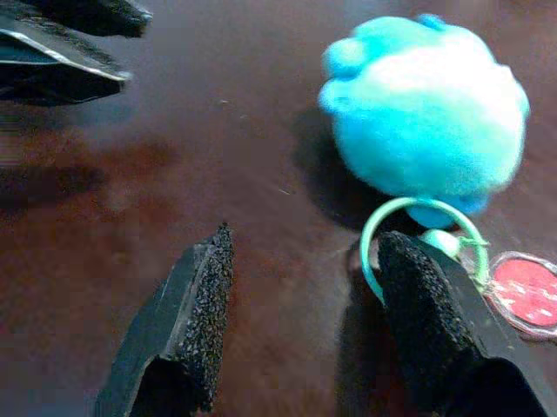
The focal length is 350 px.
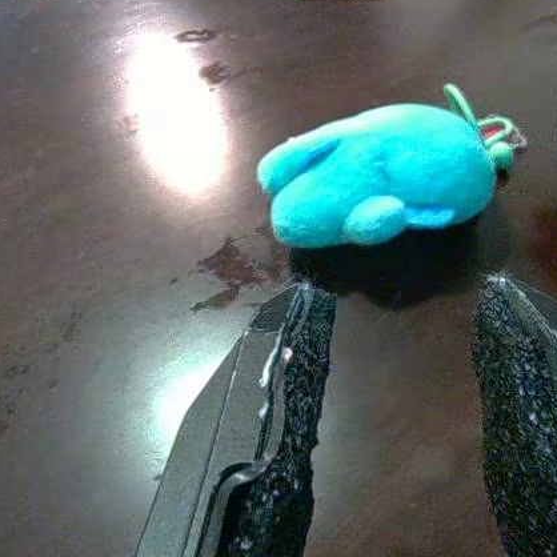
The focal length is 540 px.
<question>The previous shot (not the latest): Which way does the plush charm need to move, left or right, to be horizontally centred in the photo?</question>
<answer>Left</answer>
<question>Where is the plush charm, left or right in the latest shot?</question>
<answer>Right</answer>
